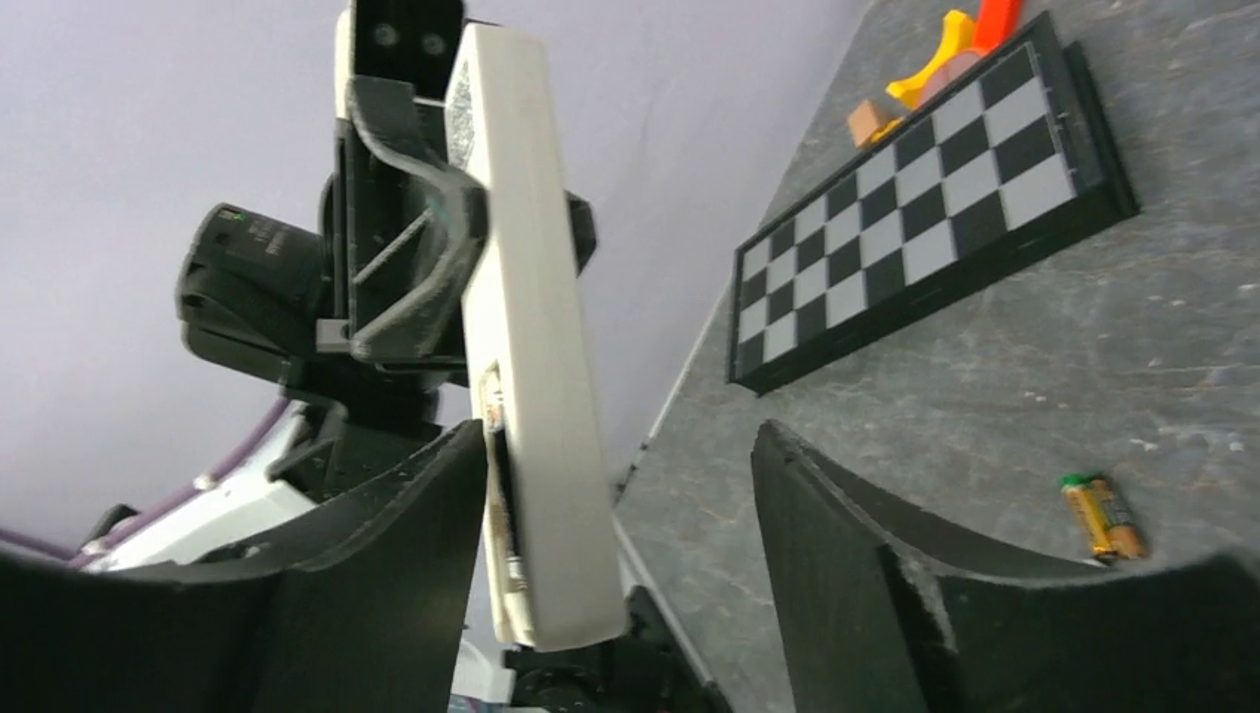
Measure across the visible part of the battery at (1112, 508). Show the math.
Physical size ≈ 4.1 cm
Edges: (1098, 473), (1132, 557)
Size in pixels = √((1132 − 1098)² + (557 − 473)²) = 91 px
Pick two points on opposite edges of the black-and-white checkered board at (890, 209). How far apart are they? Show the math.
Physical size ≈ 29.0 cm
Edges: (734, 297), (1053, 118)
Size in pixels = √((1053 − 734)² + (297 − 118)²) = 366 px
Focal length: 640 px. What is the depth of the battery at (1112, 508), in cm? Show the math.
Depth = focal length × physical size / size in pixels = 640 × 4.1 / 91 = 28.8 cm
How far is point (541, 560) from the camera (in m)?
0.125
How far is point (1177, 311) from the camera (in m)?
0.315
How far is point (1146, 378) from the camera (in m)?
0.316
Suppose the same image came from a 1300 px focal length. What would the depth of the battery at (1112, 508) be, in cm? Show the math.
Depth = focal length × physical size / size in pixels = 1300 × 4.1 / 91 = 58.6 cm
